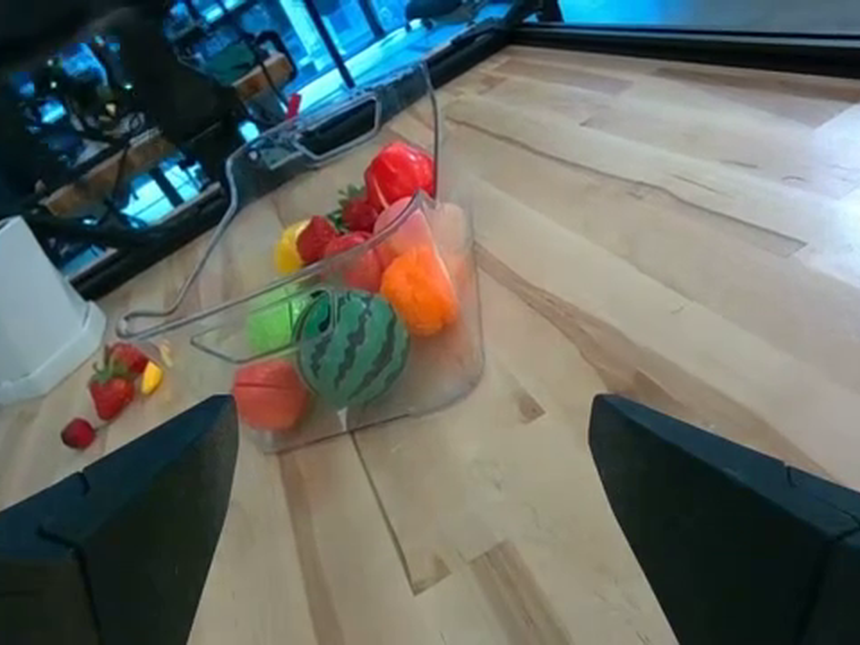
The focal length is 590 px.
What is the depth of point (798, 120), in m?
0.340
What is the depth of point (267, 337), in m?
0.310
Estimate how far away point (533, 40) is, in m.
0.677
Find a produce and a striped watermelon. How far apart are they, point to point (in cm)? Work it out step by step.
Produce: at (273, 396), depth ≈ 31.5 cm
Striped watermelon: at (352, 357), depth ≈ 28.7 cm
Difference across the image ≈ 4.9 cm
Depth difference = 31.5 − 28.7 = 2.8 cm
Distance = √(difference across the image² + depth difference²) = √(4.9² + 2.8²) = 5.6 cm
